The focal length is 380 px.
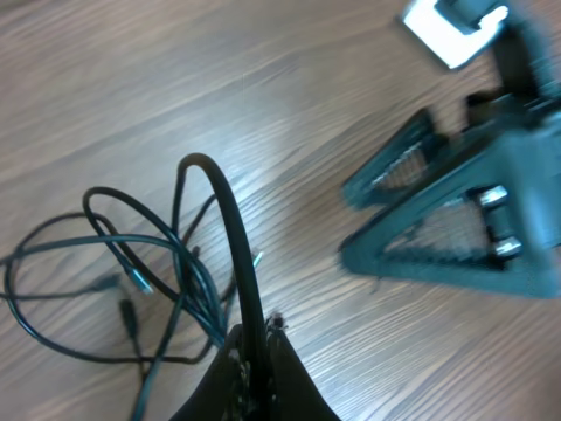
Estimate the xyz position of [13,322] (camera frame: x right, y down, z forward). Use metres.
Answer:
(-0.254, 0.106, 0.346)

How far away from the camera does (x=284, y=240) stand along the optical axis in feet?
1.339

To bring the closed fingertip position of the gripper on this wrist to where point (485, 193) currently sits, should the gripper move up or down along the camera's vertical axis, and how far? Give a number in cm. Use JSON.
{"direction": "up", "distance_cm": 4.0}

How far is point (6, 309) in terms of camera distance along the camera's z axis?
1.134 ft

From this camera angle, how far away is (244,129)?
1.352 feet

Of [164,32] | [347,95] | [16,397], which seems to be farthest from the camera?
[347,95]

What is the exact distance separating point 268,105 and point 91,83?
18.6 centimetres

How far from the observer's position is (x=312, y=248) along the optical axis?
0.414 meters

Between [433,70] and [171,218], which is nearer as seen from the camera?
[171,218]

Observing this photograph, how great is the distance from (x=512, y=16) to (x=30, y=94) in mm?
409

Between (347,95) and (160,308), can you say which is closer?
(160,308)

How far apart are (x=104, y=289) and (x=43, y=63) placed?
0.784ft

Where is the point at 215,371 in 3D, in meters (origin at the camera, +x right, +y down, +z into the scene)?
(-0.012, 0.029, 0.068)

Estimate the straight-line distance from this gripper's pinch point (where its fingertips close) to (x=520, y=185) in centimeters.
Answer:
10.9

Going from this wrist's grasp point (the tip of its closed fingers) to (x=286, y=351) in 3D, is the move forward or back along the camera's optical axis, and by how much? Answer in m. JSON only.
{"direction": "back", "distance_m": 0.018}

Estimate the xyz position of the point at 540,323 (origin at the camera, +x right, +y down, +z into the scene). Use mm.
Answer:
(309, 135, 463)

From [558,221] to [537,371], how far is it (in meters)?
0.416

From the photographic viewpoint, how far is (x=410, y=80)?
46.1 cm

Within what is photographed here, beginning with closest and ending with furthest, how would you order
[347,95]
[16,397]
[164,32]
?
[16,397], [164,32], [347,95]

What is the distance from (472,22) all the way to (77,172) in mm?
355

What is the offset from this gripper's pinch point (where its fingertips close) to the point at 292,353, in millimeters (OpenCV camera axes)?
(8, -5, -18)

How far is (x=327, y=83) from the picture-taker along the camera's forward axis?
1.436 ft

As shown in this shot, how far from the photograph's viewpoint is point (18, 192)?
358 mm

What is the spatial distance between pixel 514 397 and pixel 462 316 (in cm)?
11.2

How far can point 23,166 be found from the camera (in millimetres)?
362

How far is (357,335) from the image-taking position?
41.4 centimetres

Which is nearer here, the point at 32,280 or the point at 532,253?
the point at 532,253
